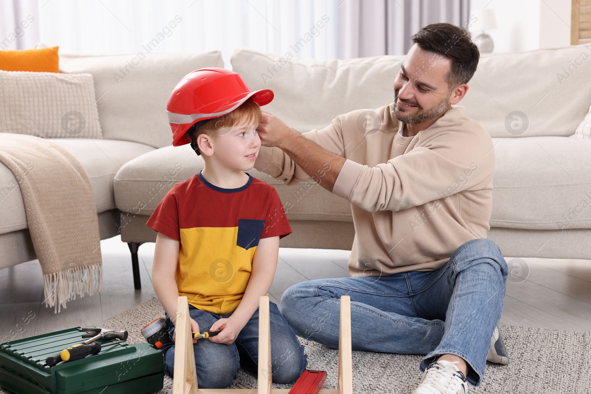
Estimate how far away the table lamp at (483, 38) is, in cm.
758.6
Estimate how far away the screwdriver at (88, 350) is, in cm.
309.1
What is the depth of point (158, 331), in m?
3.23
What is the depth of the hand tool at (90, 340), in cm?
321.3
